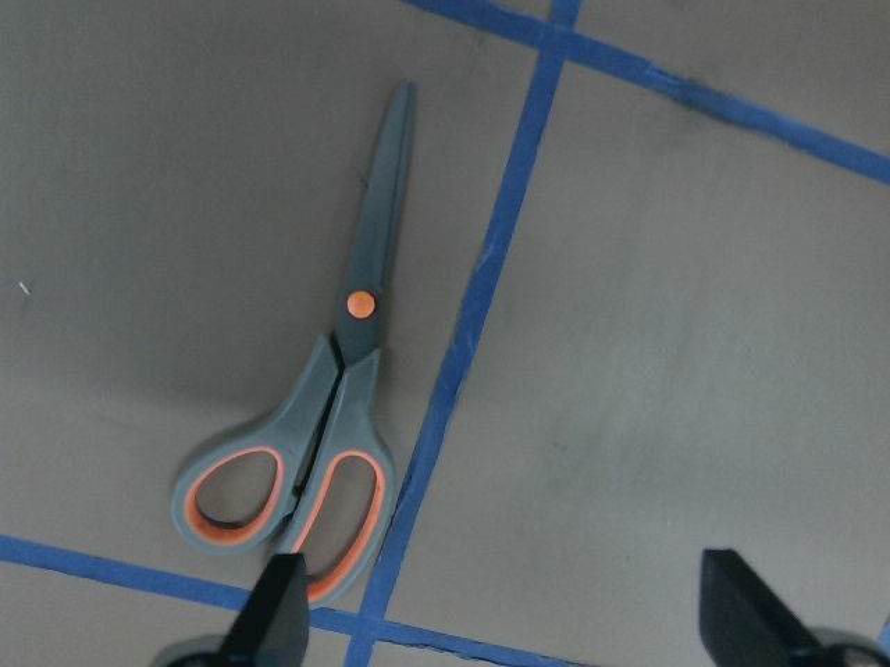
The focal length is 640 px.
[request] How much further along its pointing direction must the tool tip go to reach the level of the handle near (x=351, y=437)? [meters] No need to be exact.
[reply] 0.09 m
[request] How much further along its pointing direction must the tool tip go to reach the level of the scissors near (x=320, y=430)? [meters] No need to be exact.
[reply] 0.09 m
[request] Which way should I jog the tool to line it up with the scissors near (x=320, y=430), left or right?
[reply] Left
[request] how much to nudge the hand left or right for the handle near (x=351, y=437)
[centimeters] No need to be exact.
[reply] Left 5 cm
